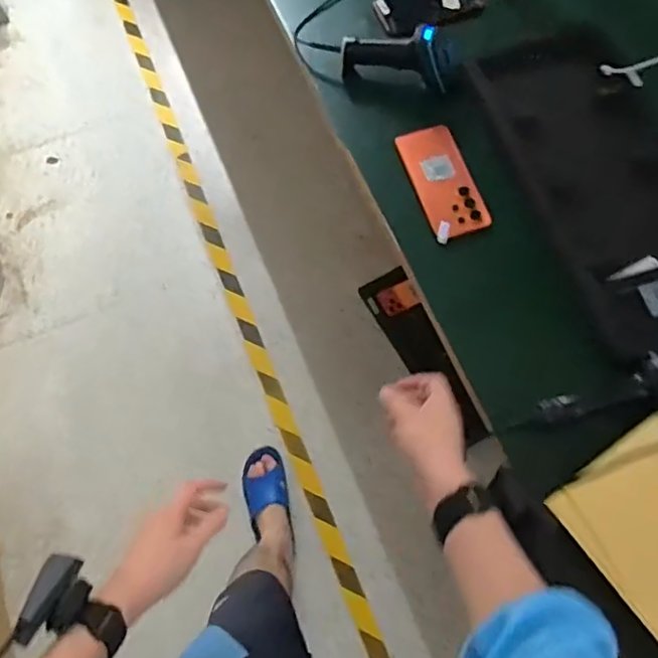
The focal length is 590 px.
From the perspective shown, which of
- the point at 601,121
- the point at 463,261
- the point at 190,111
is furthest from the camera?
the point at 190,111

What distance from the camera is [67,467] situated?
4.631 feet

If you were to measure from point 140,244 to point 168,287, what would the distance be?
154 millimetres

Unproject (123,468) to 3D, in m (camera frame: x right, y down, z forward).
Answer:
(-0.498, 0.337, 1.418)

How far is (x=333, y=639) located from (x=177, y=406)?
64.1 centimetres

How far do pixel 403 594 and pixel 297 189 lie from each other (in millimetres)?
1090

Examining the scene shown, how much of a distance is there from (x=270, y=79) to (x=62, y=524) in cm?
129.1

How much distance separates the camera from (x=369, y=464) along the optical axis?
155.4cm

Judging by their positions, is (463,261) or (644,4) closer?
(463,261)

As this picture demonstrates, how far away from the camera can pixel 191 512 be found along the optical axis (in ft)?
1.99

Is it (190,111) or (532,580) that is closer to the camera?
(532,580)

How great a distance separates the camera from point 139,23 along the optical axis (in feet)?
6.01

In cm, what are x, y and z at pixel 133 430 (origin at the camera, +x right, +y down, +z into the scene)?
(-48.2, 24.9, 144.2)

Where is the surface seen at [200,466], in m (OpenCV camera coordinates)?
(-0.308, 0.329, 1.405)

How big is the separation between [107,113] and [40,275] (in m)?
0.56

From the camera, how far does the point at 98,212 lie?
161.6 centimetres

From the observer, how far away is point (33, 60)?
1800 mm

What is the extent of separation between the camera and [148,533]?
21.47 inches

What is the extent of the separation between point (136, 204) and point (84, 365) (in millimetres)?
471

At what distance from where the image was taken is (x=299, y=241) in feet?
5.54

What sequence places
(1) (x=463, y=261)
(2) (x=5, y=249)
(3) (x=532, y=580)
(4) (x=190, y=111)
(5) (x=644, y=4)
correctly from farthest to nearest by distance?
1. (4) (x=190, y=111)
2. (2) (x=5, y=249)
3. (5) (x=644, y=4)
4. (1) (x=463, y=261)
5. (3) (x=532, y=580)

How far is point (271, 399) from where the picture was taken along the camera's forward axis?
1425mm

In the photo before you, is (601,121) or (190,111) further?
(190,111)
